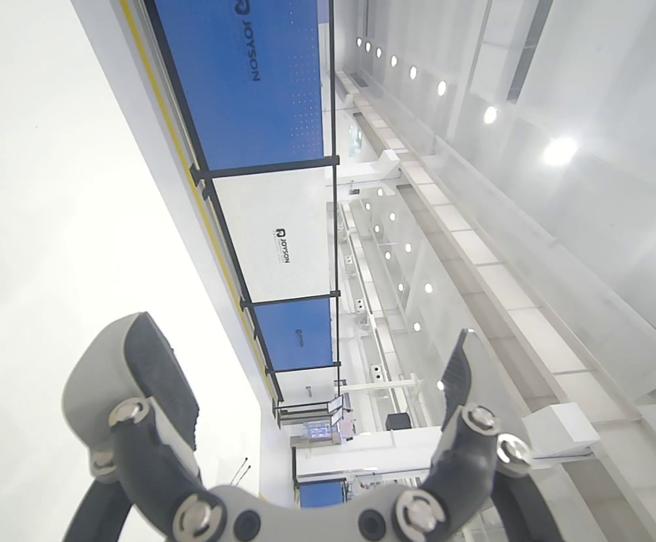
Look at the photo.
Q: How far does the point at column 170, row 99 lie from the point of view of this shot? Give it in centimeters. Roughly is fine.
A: 179
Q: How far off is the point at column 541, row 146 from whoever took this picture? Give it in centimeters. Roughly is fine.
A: 381
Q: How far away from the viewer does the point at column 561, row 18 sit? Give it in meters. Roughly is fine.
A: 3.56
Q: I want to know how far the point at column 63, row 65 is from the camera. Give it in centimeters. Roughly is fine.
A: 27
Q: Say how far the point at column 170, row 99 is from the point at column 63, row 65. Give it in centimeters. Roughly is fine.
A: 184
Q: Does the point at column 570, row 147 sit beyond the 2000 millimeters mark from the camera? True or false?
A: True.
